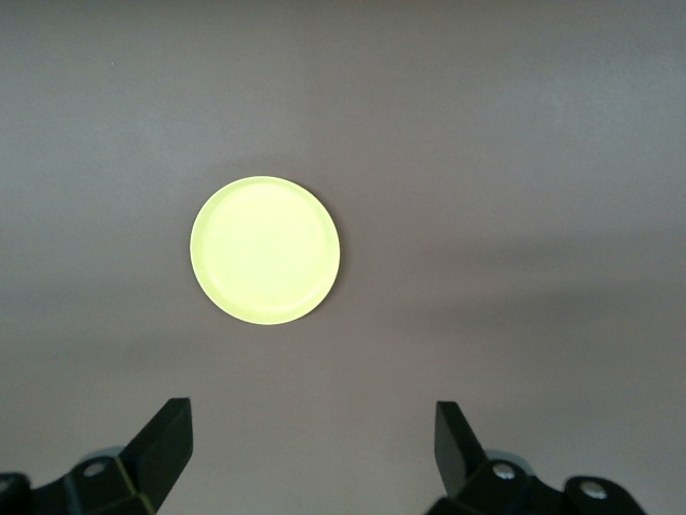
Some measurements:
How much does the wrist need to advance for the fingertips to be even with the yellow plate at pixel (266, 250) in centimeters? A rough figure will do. 37
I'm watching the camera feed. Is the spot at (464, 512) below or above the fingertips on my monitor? below
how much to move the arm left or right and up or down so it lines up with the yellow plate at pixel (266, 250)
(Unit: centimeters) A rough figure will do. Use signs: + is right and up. [-9, 3]
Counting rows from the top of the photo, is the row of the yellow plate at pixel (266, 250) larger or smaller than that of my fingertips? smaller
